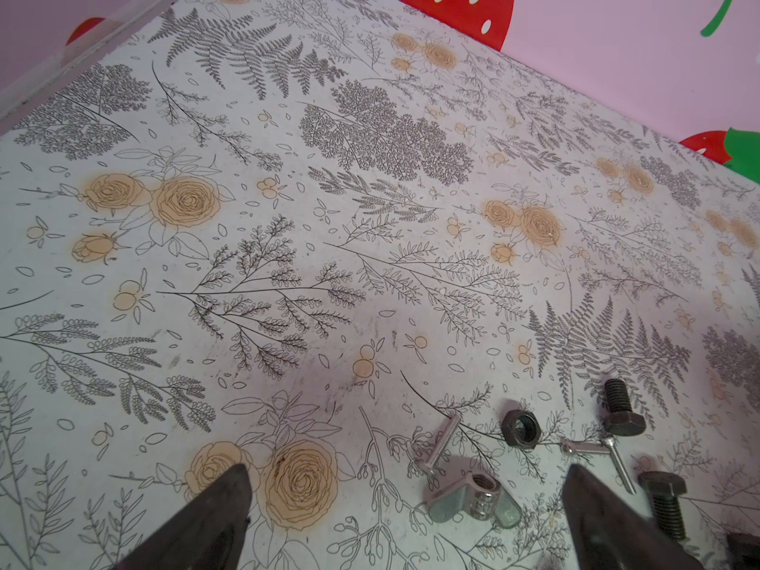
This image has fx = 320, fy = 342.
If this photo were turned upside down, would the black nut near (521,430) show up to the right or left of the black bolt near (664,485)?
=> right
Sliding the black bolt near (664,485) straight sideways out of the frame, which way is the longer trip, right or left?
=> left
Which half of the photo, right or left, would you crop off to keep the silver screw near (607,438)?
=> left
From the camera's own point of view, is the black nut near (521,430) toward its left or right?
=> right
